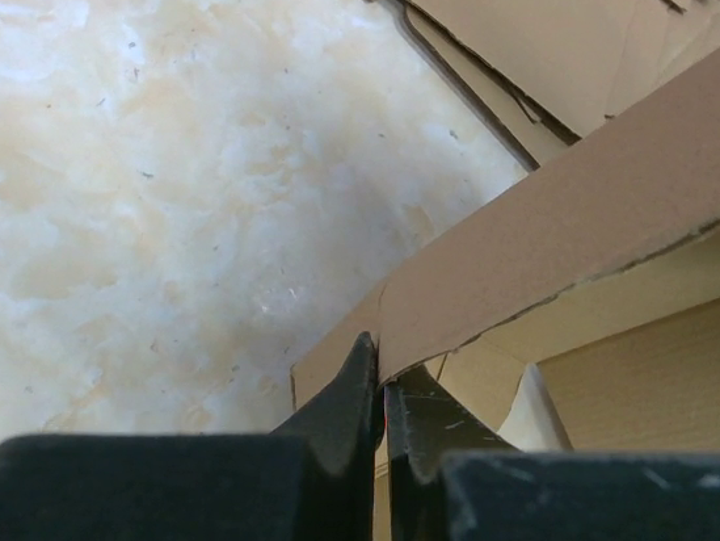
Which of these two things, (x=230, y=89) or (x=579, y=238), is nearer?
(x=579, y=238)

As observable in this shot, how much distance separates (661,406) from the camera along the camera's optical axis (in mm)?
218

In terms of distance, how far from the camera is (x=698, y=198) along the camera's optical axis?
7.8 cm

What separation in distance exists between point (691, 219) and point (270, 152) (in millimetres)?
201

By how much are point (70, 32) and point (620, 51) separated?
1.057ft

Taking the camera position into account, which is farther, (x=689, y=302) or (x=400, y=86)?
(x=400, y=86)

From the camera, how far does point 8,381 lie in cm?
19.6

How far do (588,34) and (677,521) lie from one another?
38.4 cm

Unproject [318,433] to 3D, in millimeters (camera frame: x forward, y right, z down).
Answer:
(83, -6, 24)

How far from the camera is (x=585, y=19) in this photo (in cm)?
35.5

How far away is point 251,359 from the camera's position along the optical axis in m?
0.231

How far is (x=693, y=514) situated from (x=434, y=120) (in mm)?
283

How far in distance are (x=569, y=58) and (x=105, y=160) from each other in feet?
0.883

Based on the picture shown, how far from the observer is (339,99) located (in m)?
0.275

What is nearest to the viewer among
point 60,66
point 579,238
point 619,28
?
point 579,238

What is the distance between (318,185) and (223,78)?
0.062 m

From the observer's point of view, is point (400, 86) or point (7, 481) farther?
point (400, 86)

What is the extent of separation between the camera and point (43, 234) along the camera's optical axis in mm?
209

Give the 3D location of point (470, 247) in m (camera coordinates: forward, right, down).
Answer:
(0.115, 0.023, -0.005)

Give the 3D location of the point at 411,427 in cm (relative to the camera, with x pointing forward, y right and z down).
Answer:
(8.5, 0.8, 2.4)

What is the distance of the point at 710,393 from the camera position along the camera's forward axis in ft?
0.682

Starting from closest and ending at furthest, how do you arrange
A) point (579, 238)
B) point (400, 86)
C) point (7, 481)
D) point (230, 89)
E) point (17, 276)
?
point (7, 481)
point (579, 238)
point (17, 276)
point (230, 89)
point (400, 86)

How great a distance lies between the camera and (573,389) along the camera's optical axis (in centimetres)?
23.4
